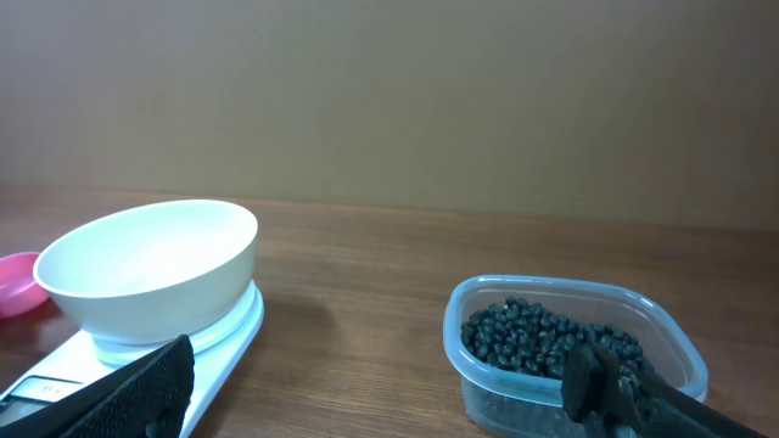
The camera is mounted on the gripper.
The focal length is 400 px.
If the white bowl located at (144, 274) moves to the left, does it get farther from the gripper?
yes
To bring the white scale located at (85, 359) into line with the stationary gripper, toward which side of the picture should it be moved?
right
Looking at this image, if the gripper moves 330 mm forward, will the fingertips stop short of the white scale located at (85, 359)?
no
The white scale located at (85, 359) won't move. To reach it, does the white bowl located at (144, 274) go up or down in the image?
down
Assess: does a 500 mm forward motion of the gripper leave the fingertips short of the white bowl located at (144, 274)?
no
